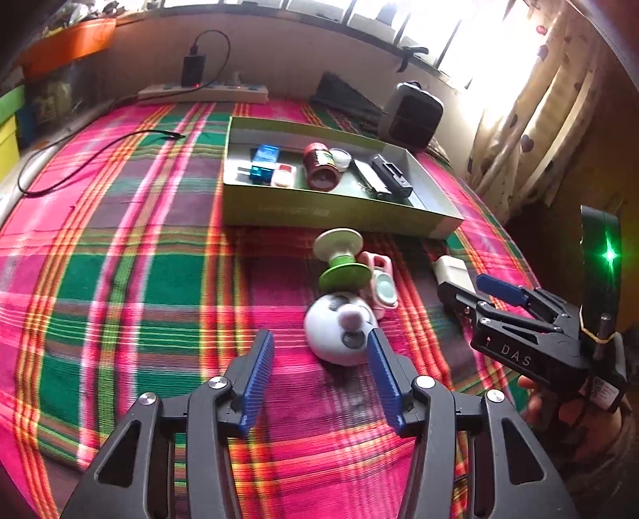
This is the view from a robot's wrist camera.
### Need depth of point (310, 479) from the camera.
8.9cm.

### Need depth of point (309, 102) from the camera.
47.5cm.

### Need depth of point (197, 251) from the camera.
15.1cm.

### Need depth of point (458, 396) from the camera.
7.1cm.

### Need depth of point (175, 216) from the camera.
16.2cm.

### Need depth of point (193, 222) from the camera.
16.4cm.

